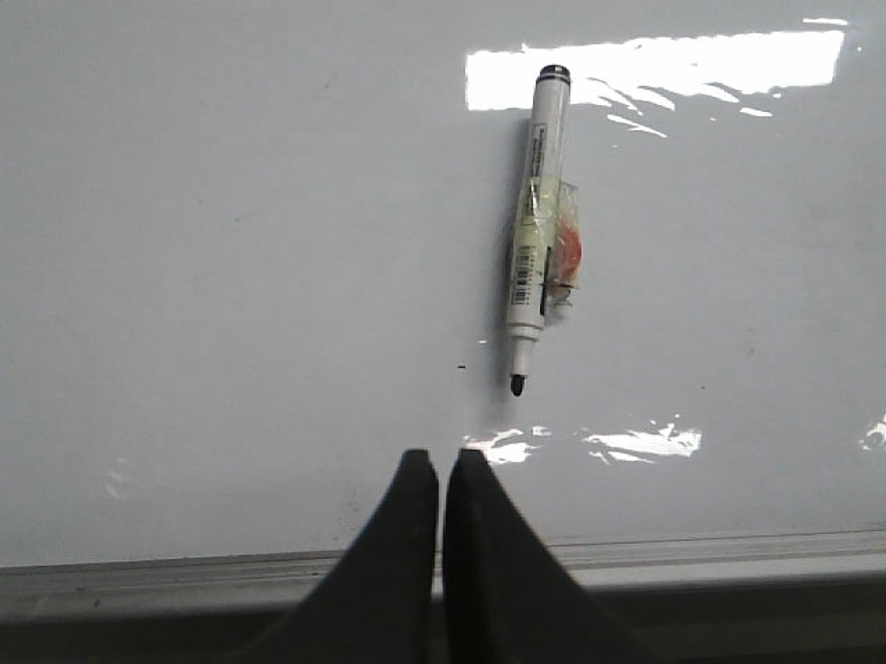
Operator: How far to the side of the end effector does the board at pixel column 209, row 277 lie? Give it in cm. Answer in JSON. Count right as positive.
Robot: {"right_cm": -9.2}
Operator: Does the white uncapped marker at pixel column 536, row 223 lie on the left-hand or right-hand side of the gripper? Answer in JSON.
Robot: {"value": "right"}
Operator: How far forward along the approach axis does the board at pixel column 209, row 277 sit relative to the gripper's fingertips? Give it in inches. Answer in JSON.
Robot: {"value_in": 6.6}
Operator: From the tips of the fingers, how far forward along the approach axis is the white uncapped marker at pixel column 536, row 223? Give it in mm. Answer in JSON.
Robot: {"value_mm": 160}
